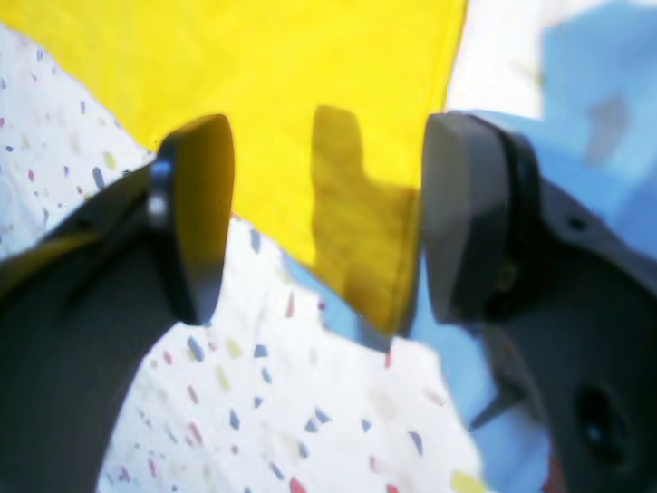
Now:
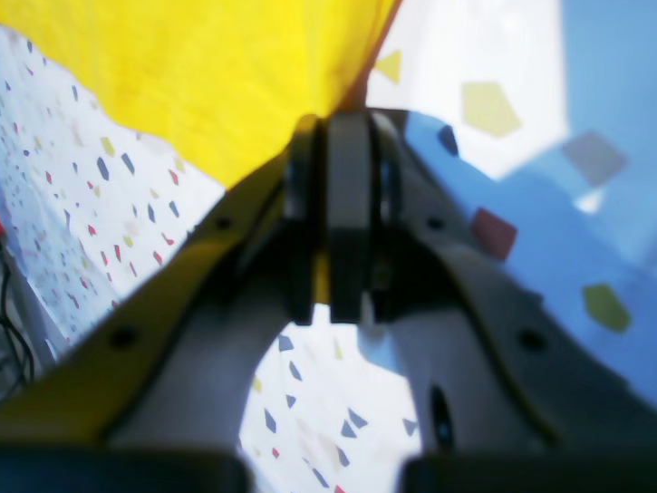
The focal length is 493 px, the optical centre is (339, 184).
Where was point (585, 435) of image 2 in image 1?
on the gripper
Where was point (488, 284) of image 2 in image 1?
on the gripper
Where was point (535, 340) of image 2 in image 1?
on the gripper
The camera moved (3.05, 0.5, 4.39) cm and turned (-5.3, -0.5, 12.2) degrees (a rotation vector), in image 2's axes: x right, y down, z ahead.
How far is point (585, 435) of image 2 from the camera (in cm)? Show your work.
Match in image 1: it moves with the camera, so can't triangulate
Depth by eye ≈ 5.2 cm
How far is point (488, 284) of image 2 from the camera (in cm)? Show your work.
Match in image 1: it moves with the camera, so can't triangulate
Depth by eye ≈ 7.2 cm
